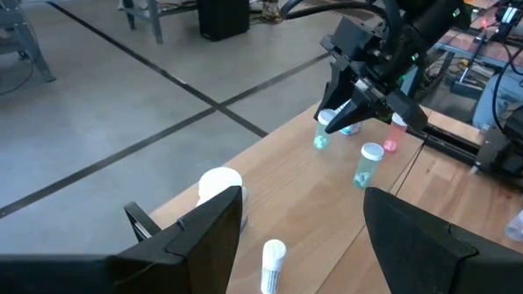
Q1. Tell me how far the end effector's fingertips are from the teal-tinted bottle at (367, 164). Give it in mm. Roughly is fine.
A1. 261 millimeters

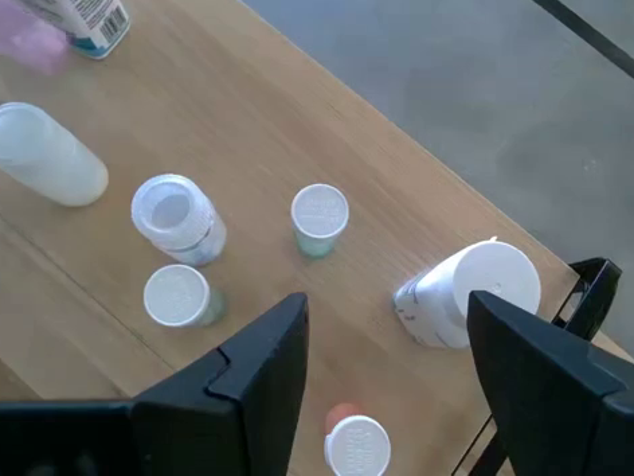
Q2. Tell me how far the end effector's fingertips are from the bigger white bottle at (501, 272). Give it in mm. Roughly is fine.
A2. 88 millimeters

